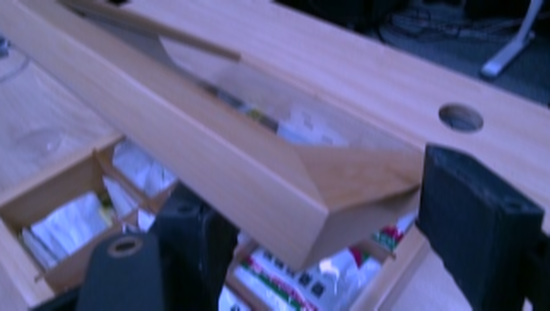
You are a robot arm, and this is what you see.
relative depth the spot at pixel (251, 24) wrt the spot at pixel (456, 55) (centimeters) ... -117.7
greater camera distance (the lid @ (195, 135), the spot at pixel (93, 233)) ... spot at pixel (93, 233)
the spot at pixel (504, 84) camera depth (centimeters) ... 157.3
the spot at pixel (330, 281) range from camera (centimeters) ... 21.0
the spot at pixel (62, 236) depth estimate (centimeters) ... 25.9
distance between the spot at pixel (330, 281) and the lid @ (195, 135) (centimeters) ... 16.4
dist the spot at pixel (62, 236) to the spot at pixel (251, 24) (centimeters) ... 41.3
